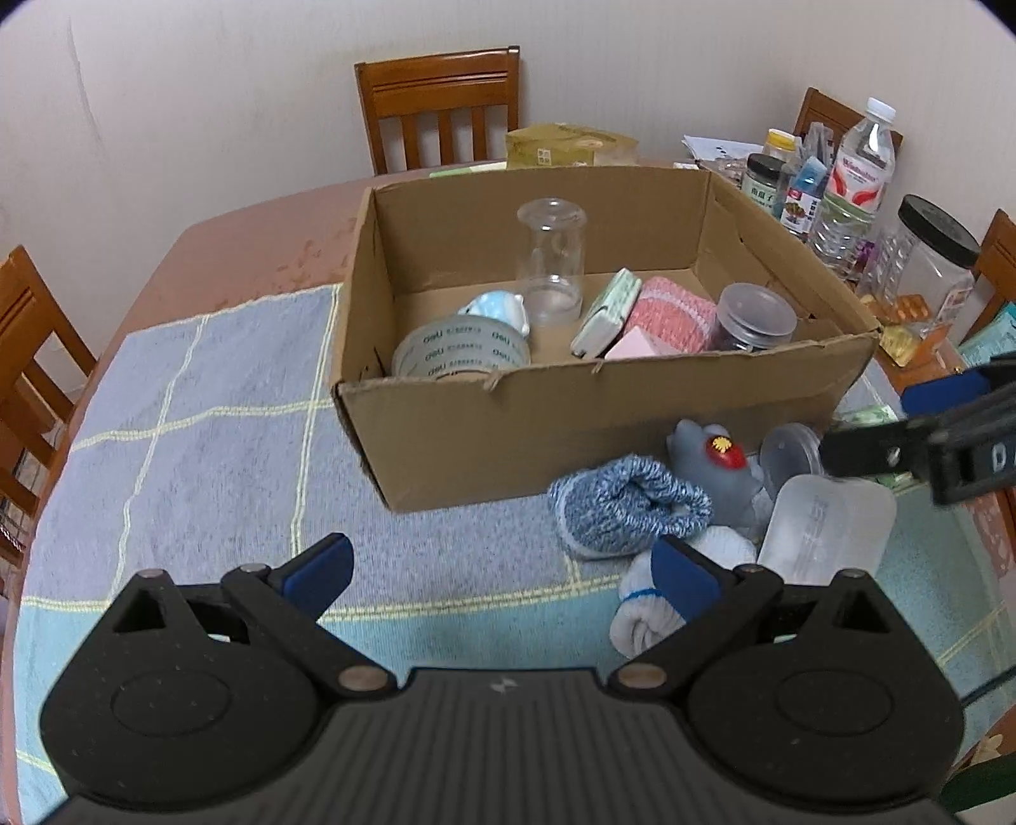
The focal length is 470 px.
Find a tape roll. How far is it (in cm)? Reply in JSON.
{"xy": [453, 344], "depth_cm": 30.2}
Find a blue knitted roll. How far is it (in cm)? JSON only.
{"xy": [608, 511], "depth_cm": 17.5}
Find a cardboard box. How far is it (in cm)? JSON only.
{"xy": [435, 242], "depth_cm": 35.3}
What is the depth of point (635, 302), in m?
0.326
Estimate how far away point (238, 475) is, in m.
0.275
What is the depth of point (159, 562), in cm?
23.2
